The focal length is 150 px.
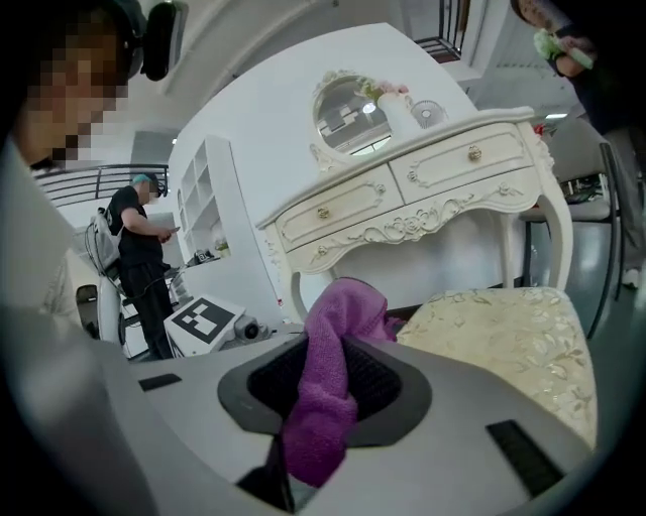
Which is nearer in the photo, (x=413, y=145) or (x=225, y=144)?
(x=413, y=145)

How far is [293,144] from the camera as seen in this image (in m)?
0.84

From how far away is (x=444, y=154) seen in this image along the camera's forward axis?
10.32 inches

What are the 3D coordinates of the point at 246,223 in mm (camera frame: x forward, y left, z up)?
(1132, 633, 287)

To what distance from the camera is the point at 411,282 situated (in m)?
0.76

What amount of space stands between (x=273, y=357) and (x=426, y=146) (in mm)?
472

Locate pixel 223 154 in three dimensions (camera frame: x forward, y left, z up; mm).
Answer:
(1039, 897, 920)

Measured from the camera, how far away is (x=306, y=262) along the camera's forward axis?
1.553 feet

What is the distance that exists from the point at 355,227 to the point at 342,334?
1.098 feet

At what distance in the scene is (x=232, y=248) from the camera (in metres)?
1.00

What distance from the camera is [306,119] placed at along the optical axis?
0.76 metres

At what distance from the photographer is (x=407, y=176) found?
12.61 inches

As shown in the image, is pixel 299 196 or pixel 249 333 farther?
pixel 299 196

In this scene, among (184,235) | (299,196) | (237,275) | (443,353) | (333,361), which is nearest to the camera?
(333,361)

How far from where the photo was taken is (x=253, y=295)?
3.429 feet

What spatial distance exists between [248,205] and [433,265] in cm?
134.5

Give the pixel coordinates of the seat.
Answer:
[504, 337]

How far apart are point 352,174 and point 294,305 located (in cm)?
47.0

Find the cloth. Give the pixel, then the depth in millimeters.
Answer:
[332,352], 94 millimeters
